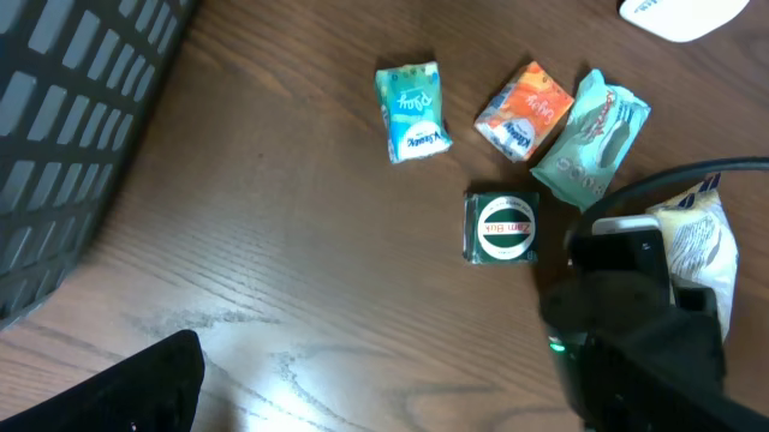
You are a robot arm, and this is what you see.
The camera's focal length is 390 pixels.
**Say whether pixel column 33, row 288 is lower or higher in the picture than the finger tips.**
higher

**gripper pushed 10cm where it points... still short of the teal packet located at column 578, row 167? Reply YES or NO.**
YES

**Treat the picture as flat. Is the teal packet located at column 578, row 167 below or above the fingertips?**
above

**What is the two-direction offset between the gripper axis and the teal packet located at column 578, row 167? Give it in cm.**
16.7cm right; 3.9cm down

